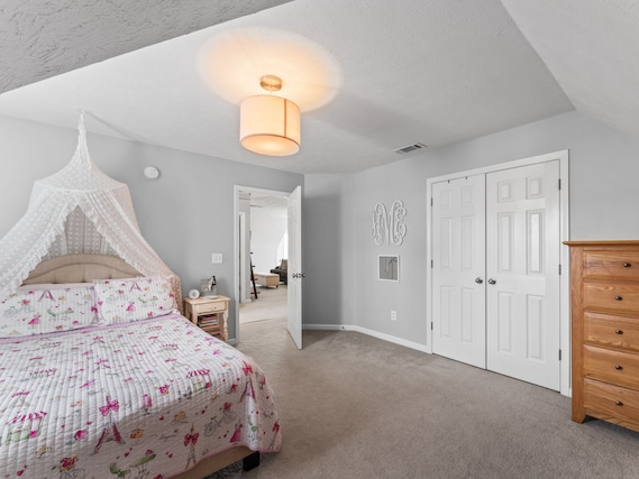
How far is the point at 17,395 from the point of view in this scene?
5.00 feet

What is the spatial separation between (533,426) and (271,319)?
165 inches

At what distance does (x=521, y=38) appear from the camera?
5.52 feet

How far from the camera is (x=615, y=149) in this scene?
7.74 ft

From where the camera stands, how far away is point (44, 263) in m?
2.94

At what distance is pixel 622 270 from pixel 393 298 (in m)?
2.51

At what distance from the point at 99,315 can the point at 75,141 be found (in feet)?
5.80

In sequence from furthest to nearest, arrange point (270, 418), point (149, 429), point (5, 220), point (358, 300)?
point (358, 300)
point (5, 220)
point (270, 418)
point (149, 429)

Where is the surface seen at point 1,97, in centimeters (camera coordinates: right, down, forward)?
(-251, -113, 257)

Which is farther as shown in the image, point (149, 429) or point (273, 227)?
point (273, 227)

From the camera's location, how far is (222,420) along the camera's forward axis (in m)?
1.75

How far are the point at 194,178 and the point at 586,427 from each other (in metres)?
4.45

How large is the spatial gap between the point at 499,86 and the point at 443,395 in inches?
101

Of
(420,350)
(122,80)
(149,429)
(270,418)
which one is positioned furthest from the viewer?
(420,350)

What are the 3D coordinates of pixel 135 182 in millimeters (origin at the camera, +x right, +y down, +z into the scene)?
(-2044, -639, 3536)

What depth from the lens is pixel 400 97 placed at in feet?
7.81

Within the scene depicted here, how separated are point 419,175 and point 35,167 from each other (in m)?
4.05

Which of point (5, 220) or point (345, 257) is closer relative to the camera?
point (5, 220)

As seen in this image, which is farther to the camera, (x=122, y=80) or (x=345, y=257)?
(x=345, y=257)

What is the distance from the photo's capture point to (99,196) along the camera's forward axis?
9.45 feet

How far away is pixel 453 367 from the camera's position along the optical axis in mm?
3249

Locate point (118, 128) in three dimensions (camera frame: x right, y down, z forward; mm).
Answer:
(-1998, -1111, 3173)

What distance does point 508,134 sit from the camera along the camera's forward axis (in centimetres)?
301
